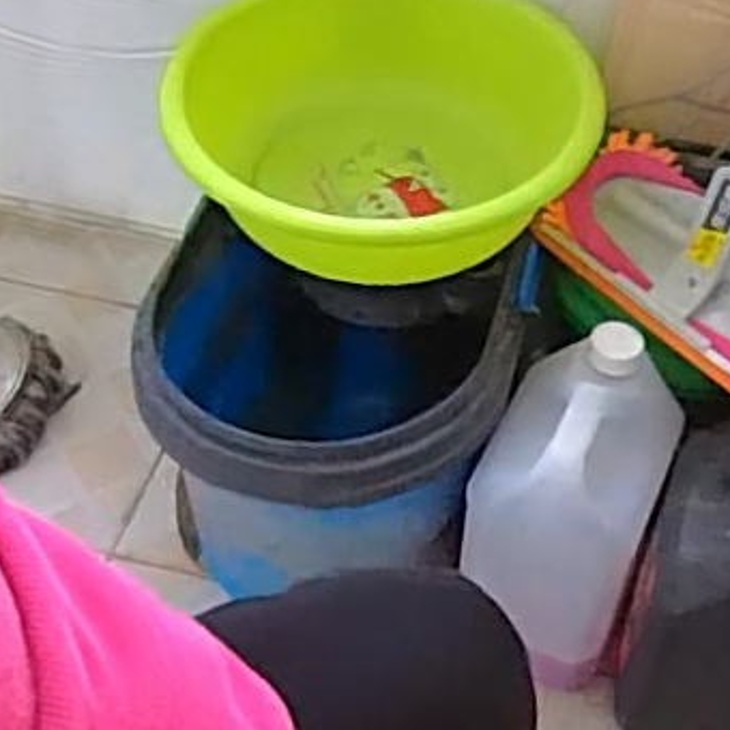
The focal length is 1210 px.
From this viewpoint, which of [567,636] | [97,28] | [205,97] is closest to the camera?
[567,636]

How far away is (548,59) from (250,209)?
0.944 ft

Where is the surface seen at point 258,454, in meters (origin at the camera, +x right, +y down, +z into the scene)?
(-0.075, 0.063, 0.863)

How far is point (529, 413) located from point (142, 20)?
0.608 m

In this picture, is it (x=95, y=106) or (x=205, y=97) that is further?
(x=95, y=106)

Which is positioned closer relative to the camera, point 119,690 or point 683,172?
point 119,690

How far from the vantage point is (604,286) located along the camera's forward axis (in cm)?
96.6

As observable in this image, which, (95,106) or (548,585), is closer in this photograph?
(548,585)

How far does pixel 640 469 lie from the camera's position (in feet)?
2.960

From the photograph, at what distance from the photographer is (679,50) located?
1.065 meters

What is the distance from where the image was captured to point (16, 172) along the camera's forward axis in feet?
4.561

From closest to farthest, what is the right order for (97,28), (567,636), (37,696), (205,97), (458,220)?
(37,696) < (458,220) < (567,636) < (205,97) < (97,28)

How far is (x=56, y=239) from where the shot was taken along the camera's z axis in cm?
139.4

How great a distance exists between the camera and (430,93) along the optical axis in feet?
3.400

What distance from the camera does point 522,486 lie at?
86.9 cm

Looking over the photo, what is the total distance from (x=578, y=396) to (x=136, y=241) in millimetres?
681

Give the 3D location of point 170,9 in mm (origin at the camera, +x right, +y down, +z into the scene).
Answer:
(-194, -355, 1208)

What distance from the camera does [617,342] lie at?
0.919 metres

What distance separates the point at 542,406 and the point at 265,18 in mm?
434

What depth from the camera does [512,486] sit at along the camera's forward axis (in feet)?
2.851

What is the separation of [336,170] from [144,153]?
36.4 centimetres

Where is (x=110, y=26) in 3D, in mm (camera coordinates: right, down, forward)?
(-258, -343, 1227)

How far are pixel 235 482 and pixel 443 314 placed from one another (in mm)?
260
